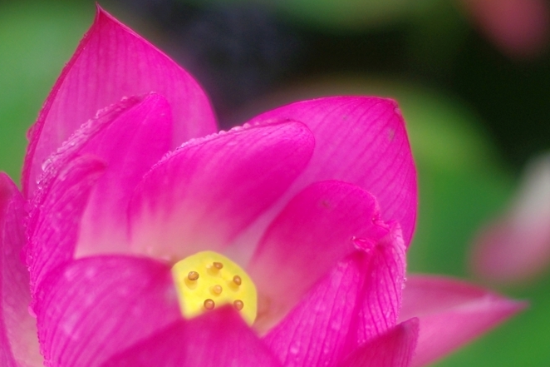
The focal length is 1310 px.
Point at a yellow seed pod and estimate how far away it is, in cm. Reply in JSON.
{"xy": [213, 285], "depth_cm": 31.9}
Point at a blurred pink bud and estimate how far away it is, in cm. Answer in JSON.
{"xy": [529, 224], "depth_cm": 45.0}
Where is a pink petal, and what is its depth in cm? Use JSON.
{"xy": [4, 296], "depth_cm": 26.9}
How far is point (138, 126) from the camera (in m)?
0.281
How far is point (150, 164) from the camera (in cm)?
29.5
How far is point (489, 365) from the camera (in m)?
0.438
